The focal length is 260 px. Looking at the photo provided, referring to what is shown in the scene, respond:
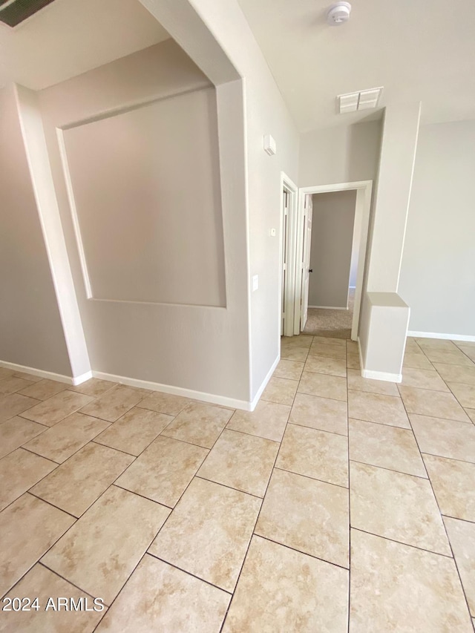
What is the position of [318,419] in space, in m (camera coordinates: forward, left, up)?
(2.14, -0.66, -0.85)

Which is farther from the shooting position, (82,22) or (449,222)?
(449,222)

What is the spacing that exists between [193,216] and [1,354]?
121 inches

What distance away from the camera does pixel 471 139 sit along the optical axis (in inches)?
124

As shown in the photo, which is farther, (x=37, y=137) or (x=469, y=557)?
(x=37, y=137)

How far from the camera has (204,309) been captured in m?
2.18

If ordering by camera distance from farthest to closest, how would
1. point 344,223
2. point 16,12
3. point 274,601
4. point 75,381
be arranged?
1. point 344,223
2. point 75,381
3. point 16,12
4. point 274,601

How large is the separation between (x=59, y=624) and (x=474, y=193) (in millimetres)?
5140

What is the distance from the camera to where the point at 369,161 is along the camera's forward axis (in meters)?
3.15

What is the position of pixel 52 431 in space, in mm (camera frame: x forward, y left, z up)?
(2127, 1515, -941)

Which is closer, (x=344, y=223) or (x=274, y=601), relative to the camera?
(x=274, y=601)

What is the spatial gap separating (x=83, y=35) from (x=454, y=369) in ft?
14.3

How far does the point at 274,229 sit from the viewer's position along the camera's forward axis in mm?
2598

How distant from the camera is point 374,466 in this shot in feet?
5.57

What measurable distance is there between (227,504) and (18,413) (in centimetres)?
214

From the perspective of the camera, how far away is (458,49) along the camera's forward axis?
6.30ft

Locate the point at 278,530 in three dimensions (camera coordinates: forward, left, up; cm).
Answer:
(134, -21, -110)

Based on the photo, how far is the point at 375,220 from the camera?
9.73ft

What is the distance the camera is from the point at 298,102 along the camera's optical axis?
2.63m

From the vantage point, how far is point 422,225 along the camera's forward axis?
3.53m

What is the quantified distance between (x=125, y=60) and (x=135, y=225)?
45.5 inches

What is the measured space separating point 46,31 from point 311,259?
193 inches

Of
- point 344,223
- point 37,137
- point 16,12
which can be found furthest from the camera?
point 344,223
